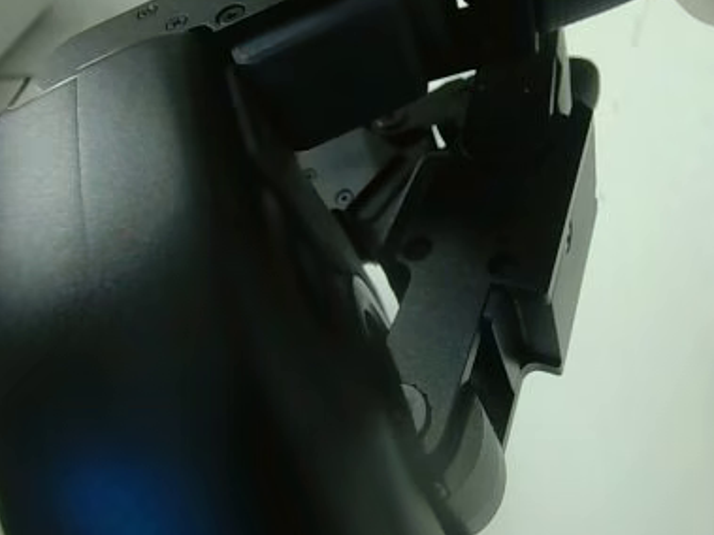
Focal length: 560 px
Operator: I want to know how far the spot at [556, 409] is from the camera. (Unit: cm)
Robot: About 27.6 cm from the camera.
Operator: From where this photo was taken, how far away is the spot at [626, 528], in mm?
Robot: 236 mm or so.
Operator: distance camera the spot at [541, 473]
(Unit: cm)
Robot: I'd estimate 29.8 cm.
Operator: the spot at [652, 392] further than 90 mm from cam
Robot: Yes.
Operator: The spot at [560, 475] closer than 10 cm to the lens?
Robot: No.
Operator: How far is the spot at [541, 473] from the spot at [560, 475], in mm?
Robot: Around 17 mm.
